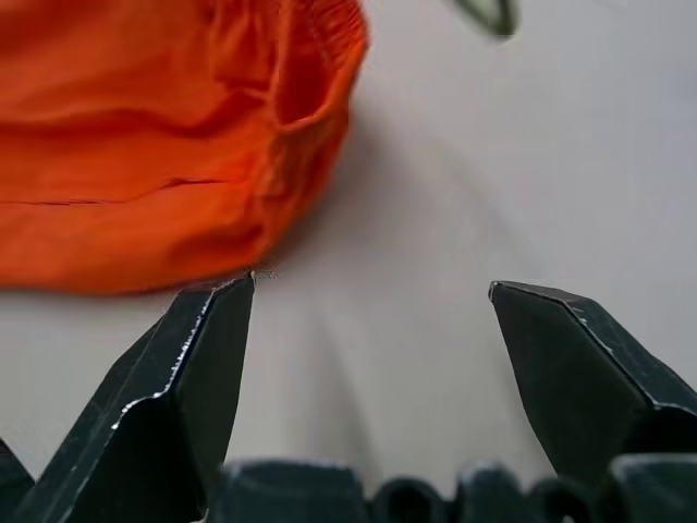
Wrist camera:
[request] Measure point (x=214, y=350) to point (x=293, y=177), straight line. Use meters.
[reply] 0.076
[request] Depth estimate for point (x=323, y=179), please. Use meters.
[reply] 0.145
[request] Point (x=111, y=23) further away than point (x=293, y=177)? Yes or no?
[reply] Yes
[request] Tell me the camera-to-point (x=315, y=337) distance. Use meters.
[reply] 0.148
